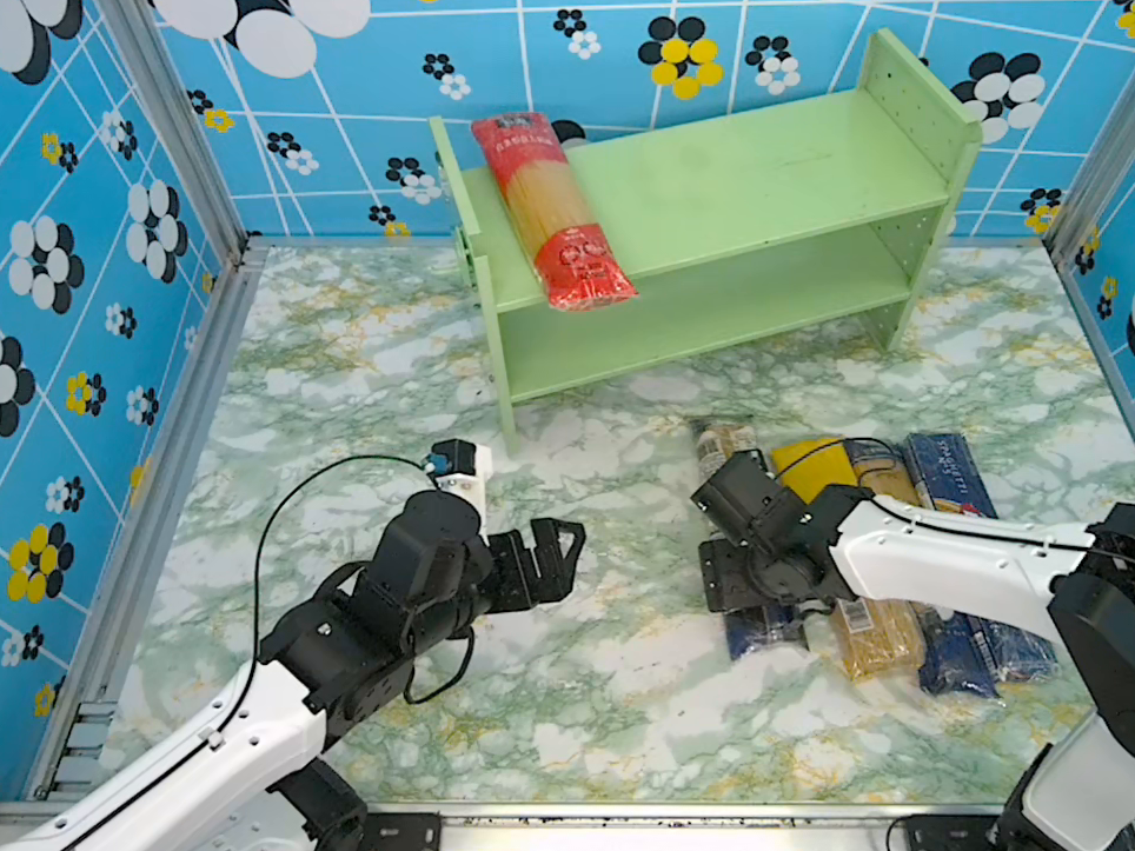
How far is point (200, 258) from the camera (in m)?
1.20
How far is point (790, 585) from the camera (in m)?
0.68
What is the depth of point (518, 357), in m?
0.94
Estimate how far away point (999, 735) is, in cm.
81.9
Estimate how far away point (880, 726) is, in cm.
82.1
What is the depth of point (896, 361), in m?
1.10
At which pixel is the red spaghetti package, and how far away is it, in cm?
(579, 265), 76.4 cm
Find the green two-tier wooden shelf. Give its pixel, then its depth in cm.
(796, 218), 87.3 cm
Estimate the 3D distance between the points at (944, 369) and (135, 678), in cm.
97.0
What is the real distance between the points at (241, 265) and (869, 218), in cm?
85.7
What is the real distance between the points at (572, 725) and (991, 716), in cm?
40.1
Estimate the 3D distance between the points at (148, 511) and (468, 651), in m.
0.53
